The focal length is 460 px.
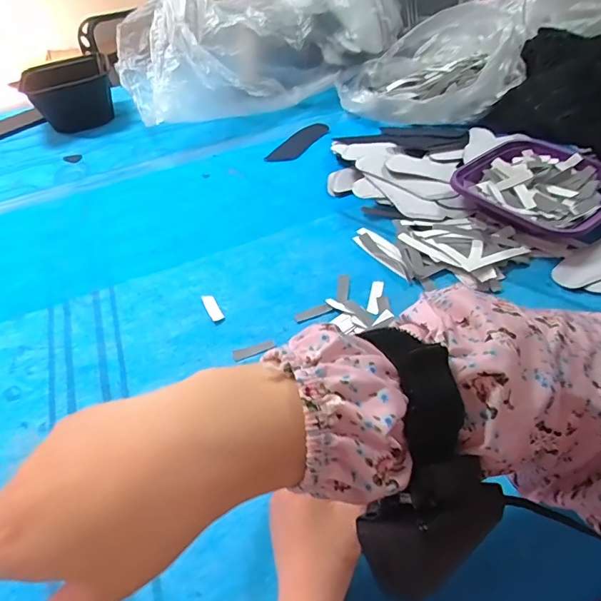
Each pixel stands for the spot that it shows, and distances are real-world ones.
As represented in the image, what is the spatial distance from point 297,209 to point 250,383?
1.658ft

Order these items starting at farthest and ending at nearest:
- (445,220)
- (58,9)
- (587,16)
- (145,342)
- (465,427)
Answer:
(58,9), (587,16), (445,220), (145,342), (465,427)

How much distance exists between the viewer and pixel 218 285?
56.1 centimetres

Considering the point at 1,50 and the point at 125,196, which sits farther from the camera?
the point at 1,50

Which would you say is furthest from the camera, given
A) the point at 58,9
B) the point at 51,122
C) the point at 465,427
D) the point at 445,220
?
the point at 58,9

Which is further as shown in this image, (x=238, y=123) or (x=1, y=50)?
(x=1, y=50)

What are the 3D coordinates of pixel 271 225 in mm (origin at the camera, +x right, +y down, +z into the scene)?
(-40, -104, 637)

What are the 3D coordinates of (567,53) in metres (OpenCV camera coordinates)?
(0.319, -0.296, 0.553)

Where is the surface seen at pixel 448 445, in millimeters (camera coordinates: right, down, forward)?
(61, 59, 189)

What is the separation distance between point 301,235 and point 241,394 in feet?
1.51

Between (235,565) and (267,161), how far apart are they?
0.57 metres

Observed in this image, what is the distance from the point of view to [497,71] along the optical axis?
622mm

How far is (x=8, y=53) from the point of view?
229.5cm

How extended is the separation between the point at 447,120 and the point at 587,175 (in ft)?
0.85

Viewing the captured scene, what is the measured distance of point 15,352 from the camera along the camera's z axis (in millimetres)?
515

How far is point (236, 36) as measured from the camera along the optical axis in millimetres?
900

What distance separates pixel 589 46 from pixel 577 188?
0.18 metres

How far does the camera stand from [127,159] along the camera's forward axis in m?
0.78

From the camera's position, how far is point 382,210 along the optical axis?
60.0 centimetres

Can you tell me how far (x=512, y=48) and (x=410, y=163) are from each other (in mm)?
198

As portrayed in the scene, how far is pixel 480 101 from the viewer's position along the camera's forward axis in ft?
2.13

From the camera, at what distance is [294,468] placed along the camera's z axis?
0.551ft

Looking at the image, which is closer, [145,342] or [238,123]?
[145,342]
